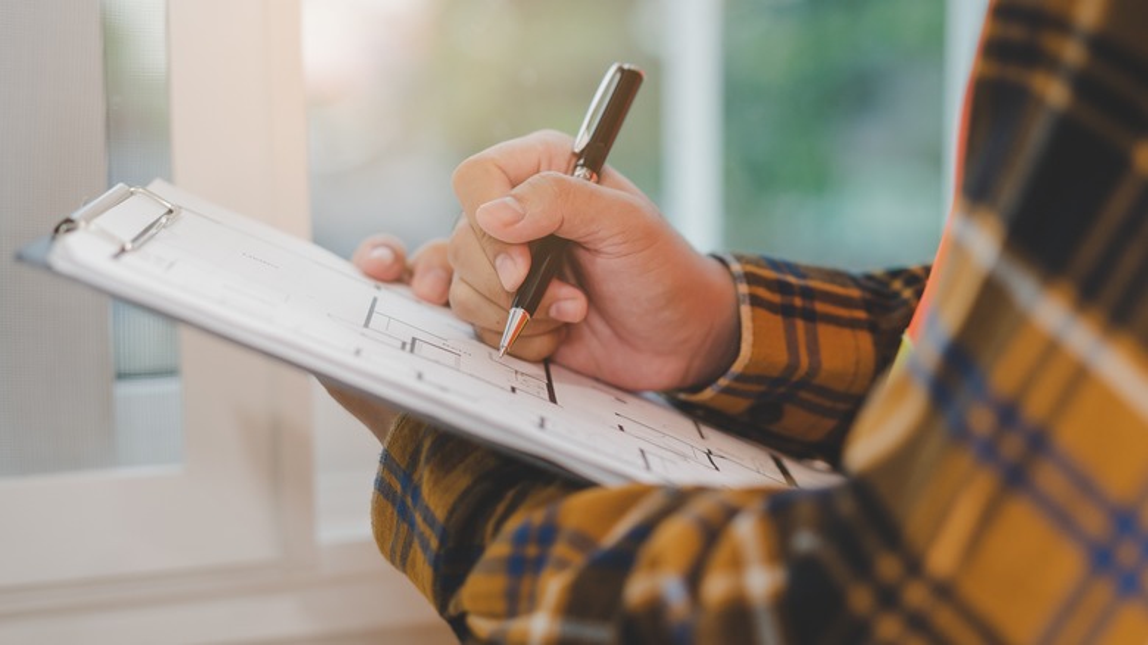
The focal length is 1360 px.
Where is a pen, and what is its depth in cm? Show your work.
Pixel: (585, 170)
Opposite edges: (502, 355), (629, 67)
Apparent size = √((629 - 502)² + (355 - 67)²) = 315 px
Physical size ≈ 14.5 cm
Distance from the camera = focal length × physical size / apparent size = 1360 × 14.5 / 315 = 62.6 cm
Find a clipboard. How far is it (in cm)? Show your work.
Pixel: (389, 345)
Opposite edges: (65, 221), (836, 480)
Apparent size = √((836 - 65)² + (480 - 221)²) = 813 px
Physical size ≈ 29.0 cm
Distance from the camera = focal length × physical size / apparent size = 1360 × 29.0 / 813 = 48.5 cm
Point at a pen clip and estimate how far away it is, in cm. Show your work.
Pixel: (604, 120)
Opposite edges: (580, 177), (627, 65)
Apparent size = √((627 - 580)² + (177 - 65)²) = 121 px
Physical size ≈ 5.6 cm
Distance from the camera = focal length × physical size / apparent size = 1360 × 5.6 / 121 = 62.9 cm
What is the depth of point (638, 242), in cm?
59.6
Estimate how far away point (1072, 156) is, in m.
0.384
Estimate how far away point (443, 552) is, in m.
0.476
